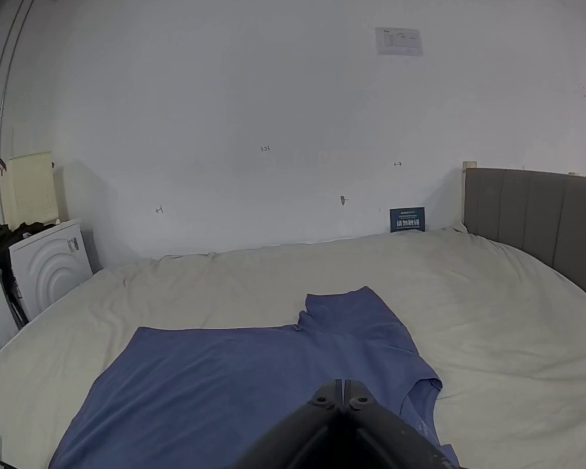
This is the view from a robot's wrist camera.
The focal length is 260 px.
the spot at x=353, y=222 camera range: 1221mm
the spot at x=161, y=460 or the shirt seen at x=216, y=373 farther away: the shirt seen at x=216, y=373
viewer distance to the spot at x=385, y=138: 1114mm
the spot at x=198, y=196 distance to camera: 1303mm
